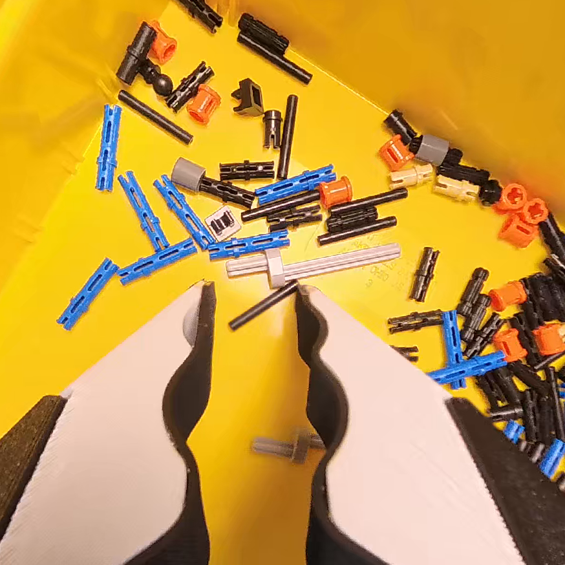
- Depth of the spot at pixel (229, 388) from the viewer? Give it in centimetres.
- about 15.3 cm
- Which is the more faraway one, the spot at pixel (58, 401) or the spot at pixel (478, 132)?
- the spot at pixel (478, 132)
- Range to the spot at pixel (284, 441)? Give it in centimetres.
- about 15.3 cm
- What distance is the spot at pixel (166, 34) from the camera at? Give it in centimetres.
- about 15.5 cm
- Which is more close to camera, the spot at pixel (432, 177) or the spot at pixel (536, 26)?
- the spot at pixel (536, 26)
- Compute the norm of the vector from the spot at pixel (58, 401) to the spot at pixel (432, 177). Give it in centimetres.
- about 12.3 cm
